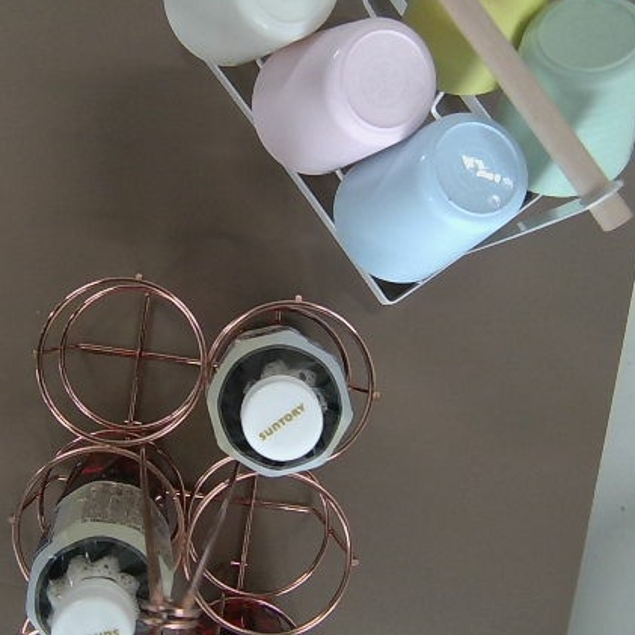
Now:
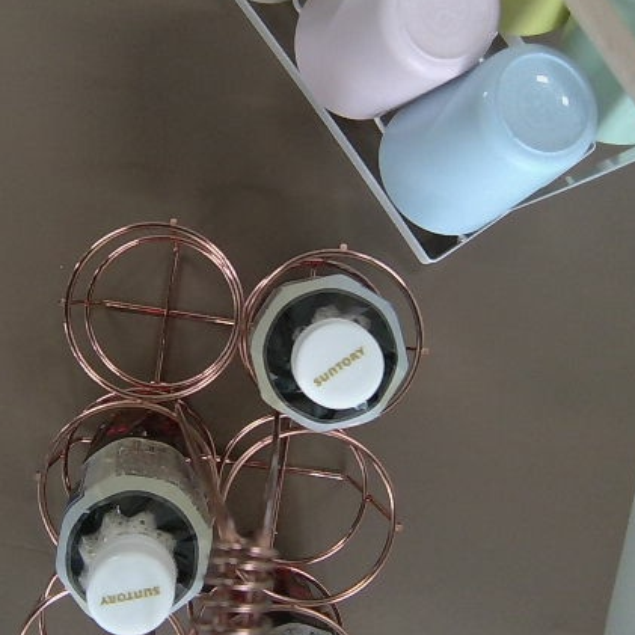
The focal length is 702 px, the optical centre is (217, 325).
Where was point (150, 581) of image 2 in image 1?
[110, 624]
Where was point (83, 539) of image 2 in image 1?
[51, 583]
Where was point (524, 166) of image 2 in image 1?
[459, 226]
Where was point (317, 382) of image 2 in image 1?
[262, 436]
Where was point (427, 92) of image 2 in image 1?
[373, 155]
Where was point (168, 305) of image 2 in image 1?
[141, 346]
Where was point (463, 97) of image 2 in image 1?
[404, 161]
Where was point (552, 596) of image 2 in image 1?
[513, 622]
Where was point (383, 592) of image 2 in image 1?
[350, 620]
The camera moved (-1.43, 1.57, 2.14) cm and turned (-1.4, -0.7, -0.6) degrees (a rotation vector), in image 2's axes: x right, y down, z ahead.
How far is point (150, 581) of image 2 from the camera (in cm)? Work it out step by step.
Same point in image 1: (110, 624)
Lens distortion: small
Without the rotation = (110, 624) rotated by (1.4, 0.7, 0.6) degrees = (117, 602)
Parallax in x = 117 - 150 = -33 px
Pixels from centre = 117 - 217 = -100 px
Depth = (focal length * move right - pixels from centre * move ahead) / parallax = (702 * (-1.43) - (-100) * 2.14) / (-33) = (-1003.86 - (-214)) / (-33) = -789.86 / (-33) = 23.9 cm
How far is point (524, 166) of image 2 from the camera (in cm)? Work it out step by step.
Same point in image 1: (459, 226)
Lens distortion: small
Without the rotation = (459, 226) rotated by (1.4, 0.7, 0.6) degrees = (471, 211)
Parallax in x = 471 - 524 = -53 px
Pixels from centre = 471 - 217 = 254 px
Depth = (focal length * move right - pixels from centre * move ahead) / parallax = (702 * (-1.43) - 254 * 2.14) / (-53) = (-1003.86 - 543.56) / (-53) = -1547.42 / (-53) = 29.2 cm
